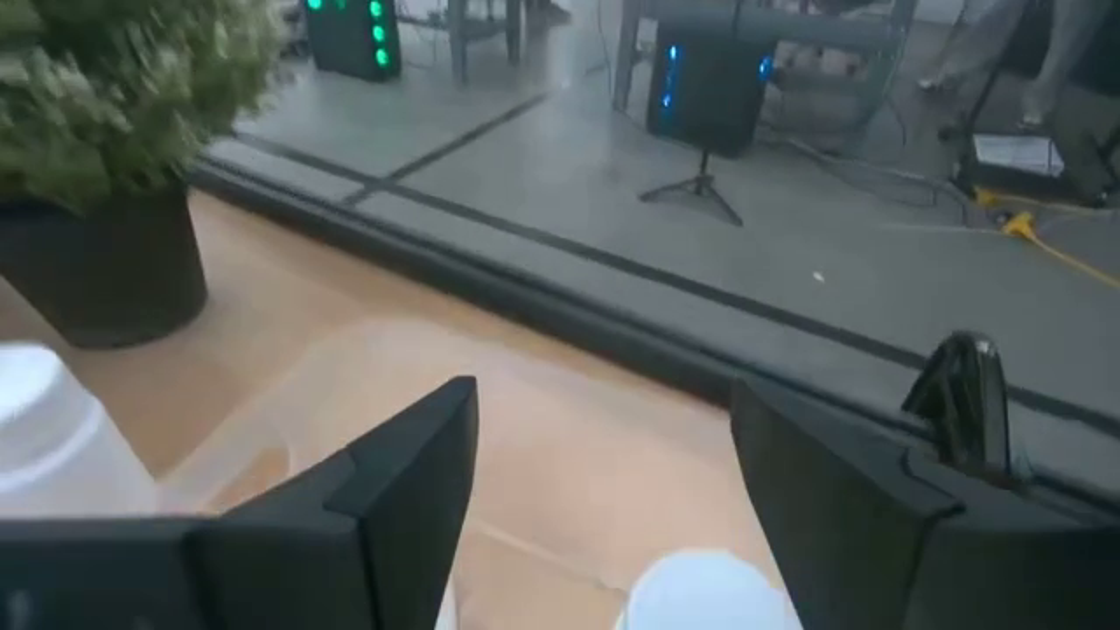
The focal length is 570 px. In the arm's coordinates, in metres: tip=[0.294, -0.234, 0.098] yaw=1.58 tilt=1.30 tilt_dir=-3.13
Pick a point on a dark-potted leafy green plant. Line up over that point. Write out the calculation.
Dark-potted leafy green plant: at (133, 76)
Going straight down, the gripper lands: below the image
Offset right in the image ≈ -0.147 m
Offset up in the image ≈ 0.111 m
Image right, in the arm's axes = (cos(yaw), sin(yaw)) = (cos(1.58), sin(1.58)) = (-0.009, 1.000)
Image up, in the arm's axes = (-sin(yaw), cos(yaw)) = (-1.000, -0.009)
Move = offset right × image right + offset up × image up = -0.147 × (-0.009, 1.000) + 0.111 × (-1.000, -0.009) = (-0.110, -0.148) m
New position = tip + move = (0.294, -0.234) + (-0.110, -0.148) = (0.184, -0.382) m
Distance to move = √((-0.110)² + (-0.148)²) = 0.184 m
Lined up before moving (within 0.02 m)? 0.184 ≥ 0.02, so no
